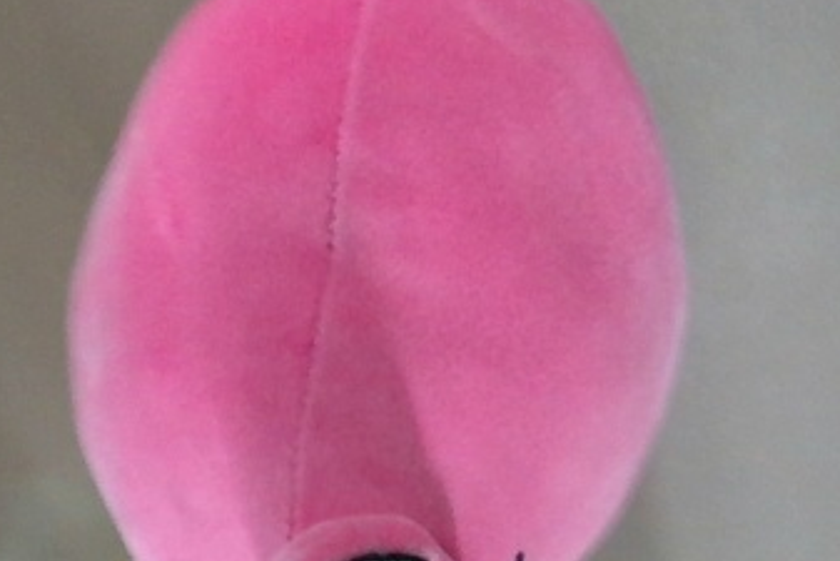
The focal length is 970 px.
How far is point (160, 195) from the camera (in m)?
0.198
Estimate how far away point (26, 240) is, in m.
0.597
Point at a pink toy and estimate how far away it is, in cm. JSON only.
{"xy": [375, 317], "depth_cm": 18.1}
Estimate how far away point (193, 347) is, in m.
0.190
